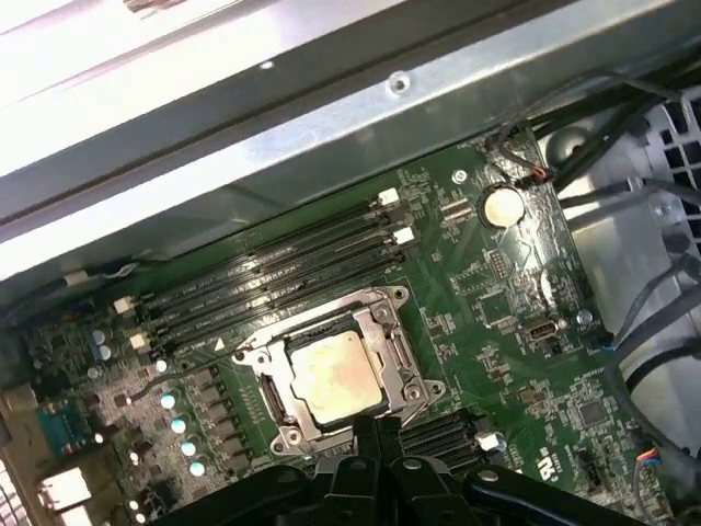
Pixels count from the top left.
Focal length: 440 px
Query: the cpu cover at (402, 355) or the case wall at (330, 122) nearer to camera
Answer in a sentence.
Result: Comparing the cpu cover at (402, 355) and the case wall at (330, 122), the smaller distance from the camera belongs to the case wall.
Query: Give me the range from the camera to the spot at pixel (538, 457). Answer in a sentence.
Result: The estimated depth of the spot at pixel (538, 457) from the camera is 23.8cm.
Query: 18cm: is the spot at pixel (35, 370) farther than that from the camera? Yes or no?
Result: Yes
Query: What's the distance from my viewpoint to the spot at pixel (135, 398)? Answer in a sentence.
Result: The spot at pixel (135, 398) has a depth from the camera of 24.4cm.
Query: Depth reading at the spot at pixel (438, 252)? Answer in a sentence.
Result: The range from the camera to the spot at pixel (438, 252) is 23.2cm.
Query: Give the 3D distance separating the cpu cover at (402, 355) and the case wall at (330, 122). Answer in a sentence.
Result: A straight line from the cpu cover at (402, 355) to the case wall at (330, 122) would be 16.7cm long.
